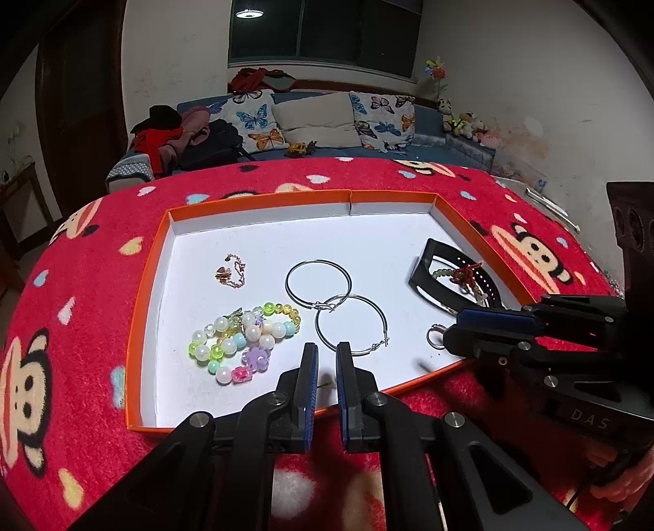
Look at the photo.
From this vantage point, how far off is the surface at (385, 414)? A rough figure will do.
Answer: The camera is 0.07 m from the surface at (385, 414).
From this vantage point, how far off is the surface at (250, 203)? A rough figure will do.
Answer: The camera is 0.22 m from the surface at (250, 203).
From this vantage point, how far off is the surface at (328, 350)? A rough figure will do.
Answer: The camera is 0.16 m from the surface at (328, 350).
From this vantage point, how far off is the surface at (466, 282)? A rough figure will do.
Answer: The camera is 0.21 m from the surface at (466, 282).
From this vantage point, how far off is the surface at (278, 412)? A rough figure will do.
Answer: The camera is 0.08 m from the surface at (278, 412).
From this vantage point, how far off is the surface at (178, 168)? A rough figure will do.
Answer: The camera is 1.03 m from the surface at (178, 168).
